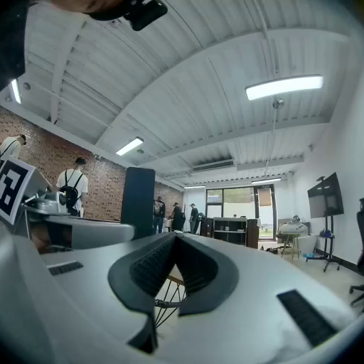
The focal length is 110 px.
Compare the depth of the spot at pixel (188, 94) and the spot at pixel (119, 205); which is closer to the camera?

the spot at pixel (188, 94)

Judge whether the spot at pixel (148, 115) lies more than 400 cm away from the camera.

no

At what distance from the camera does the spot at pixel (138, 124) appear?

224 cm

Which one is farther, camera-wise: the spot at pixel (143, 102) or the spot at pixel (217, 170)?

the spot at pixel (217, 170)

Report the depth value at the spot at pixel (100, 92).

135 cm

how far apart the spot at pixel (148, 115) and the spot at pixel (188, 94)

95 cm

